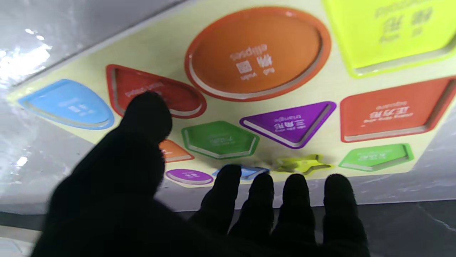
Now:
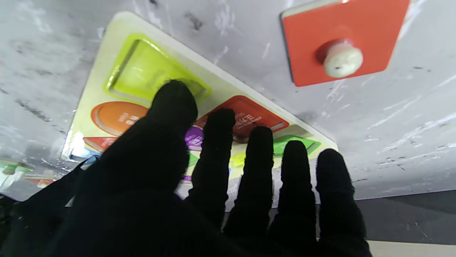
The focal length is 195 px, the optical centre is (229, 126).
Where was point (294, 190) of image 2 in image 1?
moved
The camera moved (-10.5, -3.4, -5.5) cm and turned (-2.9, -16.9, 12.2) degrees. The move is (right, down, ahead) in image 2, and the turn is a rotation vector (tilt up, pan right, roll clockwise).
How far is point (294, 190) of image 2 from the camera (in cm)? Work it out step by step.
Match in image 1: it moved, so can't triangulate
Depth by eye ≈ 12.7 cm
